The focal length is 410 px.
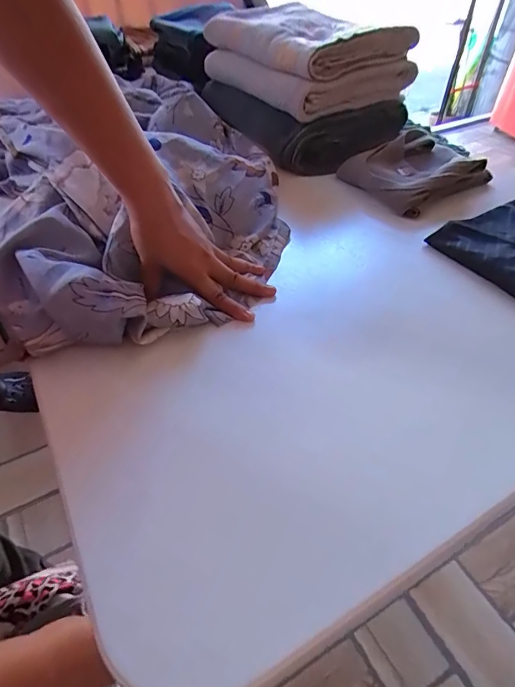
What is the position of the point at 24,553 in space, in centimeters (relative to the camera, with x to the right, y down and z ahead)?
(-46.7, 42.1, 82.8)

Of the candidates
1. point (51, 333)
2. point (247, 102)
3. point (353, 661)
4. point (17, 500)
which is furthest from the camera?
point (17, 500)

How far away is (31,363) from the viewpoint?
401 millimetres

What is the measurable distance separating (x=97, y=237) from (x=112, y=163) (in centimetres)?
9.7

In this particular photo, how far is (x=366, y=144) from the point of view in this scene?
67.5cm

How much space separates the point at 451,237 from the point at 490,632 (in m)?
0.84

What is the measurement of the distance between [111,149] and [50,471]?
986 millimetres

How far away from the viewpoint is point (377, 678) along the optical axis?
0.81 metres

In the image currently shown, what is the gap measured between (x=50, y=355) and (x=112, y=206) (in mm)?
175

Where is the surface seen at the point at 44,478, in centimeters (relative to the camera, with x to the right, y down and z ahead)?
(-55.8, 35.3, 108.3)

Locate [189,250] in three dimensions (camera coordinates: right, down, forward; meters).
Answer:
(-0.069, -0.095, 0.419)

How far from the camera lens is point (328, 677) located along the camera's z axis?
804mm

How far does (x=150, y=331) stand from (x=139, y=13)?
4.914 ft

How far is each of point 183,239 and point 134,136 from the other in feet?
0.32

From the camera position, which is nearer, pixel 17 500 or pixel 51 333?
pixel 51 333

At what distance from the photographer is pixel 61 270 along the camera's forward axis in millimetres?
388

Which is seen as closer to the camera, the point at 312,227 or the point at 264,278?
the point at 264,278

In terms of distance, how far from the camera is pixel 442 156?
63.7cm

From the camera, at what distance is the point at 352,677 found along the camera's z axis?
0.80 metres

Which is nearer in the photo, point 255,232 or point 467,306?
point 467,306

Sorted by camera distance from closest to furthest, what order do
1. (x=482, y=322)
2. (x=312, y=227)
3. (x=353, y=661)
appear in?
1. (x=482, y=322)
2. (x=312, y=227)
3. (x=353, y=661)

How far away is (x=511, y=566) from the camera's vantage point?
0.93 m

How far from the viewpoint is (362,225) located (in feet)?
1.91
